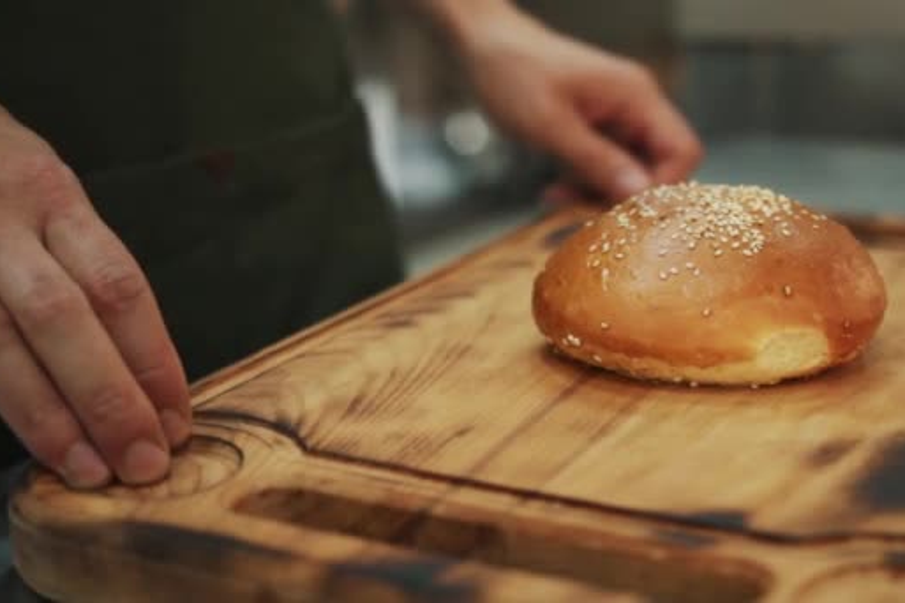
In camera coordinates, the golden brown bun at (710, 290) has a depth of 60 cm.
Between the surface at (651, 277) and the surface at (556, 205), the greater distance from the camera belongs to the surface at (556, 205).
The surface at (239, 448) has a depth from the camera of 55 cm.
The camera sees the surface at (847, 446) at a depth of 55 cm.
